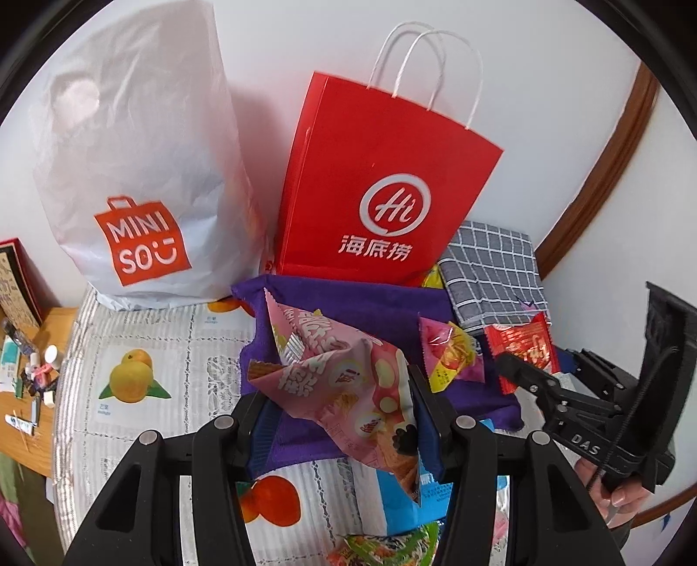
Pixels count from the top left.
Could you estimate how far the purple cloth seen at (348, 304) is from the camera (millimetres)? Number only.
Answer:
359
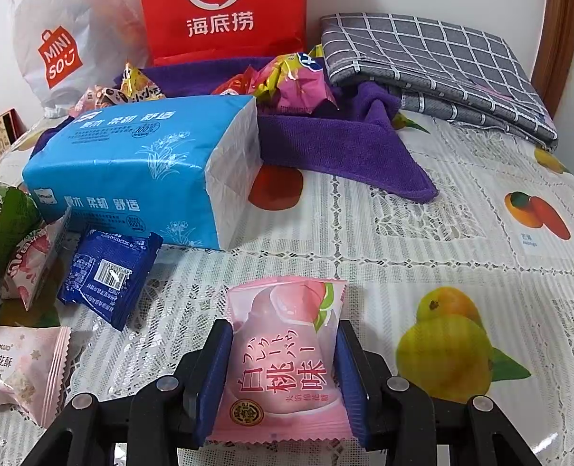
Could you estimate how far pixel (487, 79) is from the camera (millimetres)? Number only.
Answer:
308
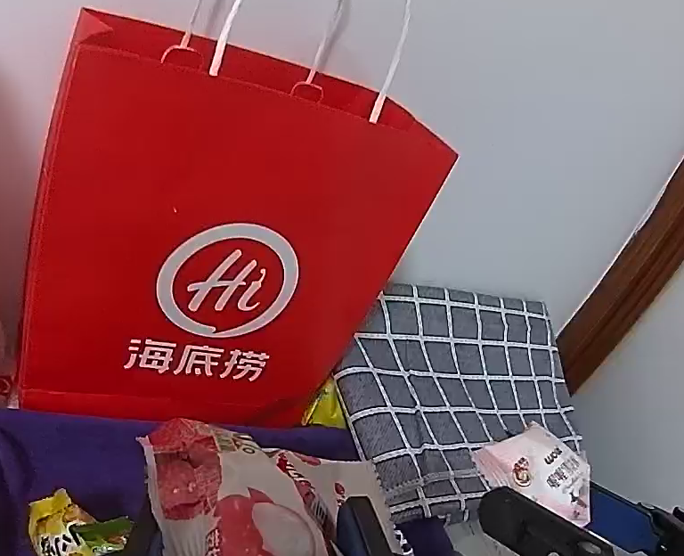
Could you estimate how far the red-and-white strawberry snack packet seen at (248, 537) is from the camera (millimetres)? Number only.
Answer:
89
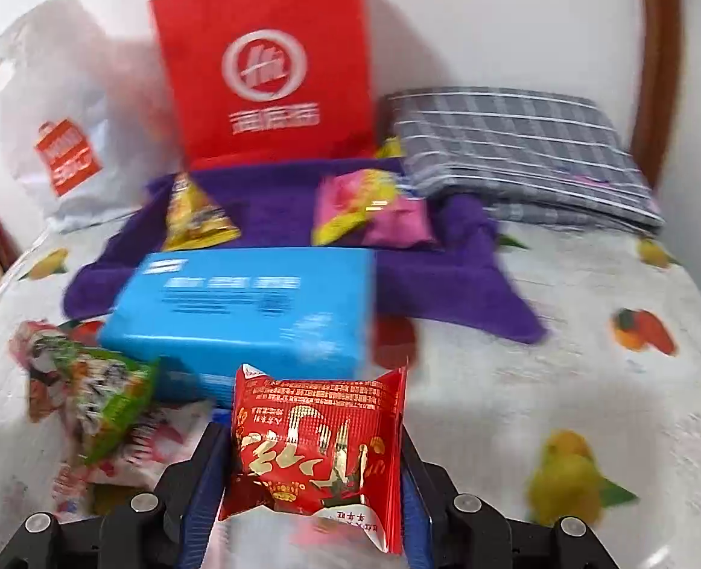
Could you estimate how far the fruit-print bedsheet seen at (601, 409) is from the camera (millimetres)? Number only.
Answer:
192
